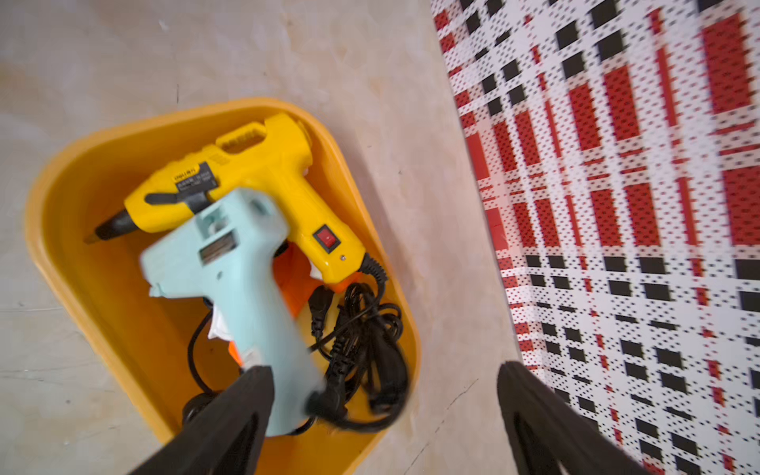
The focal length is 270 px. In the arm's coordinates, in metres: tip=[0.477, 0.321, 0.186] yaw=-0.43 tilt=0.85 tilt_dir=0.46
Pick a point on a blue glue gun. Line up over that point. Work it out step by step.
Blue glue gun: pixel (230, 263)
Going straight down, the gripper lands at: (269, 323)
Offset right in the image ≈ -0.043 m
Offset up in the image ≈ 0.042 m
Image right, in the arm's axes = (cos(yaw), sin(yaw)) = (cos(-0.43), sin(-0.43)) = (0.909, -0.417)
Image up, in the arm's axes = (-sin(yaw), cos(yaw)) = (0.417, 0.909)
Move = offset right × image right + offset up × image up = -0.043 × (0.909, -0.417) + 0.042 × (0.417, 0.909) = (-0.022, 0.056) m
New position = tip + move = (0.477, 0.321) + (-0.022, 0.056) = (0.455, 0.377) m
Length of the move = √((-0.022)² + 0.056²) = 0.060 m
Lined up already (within 0.02 m)? 0.060 ≥ 0.02, so no
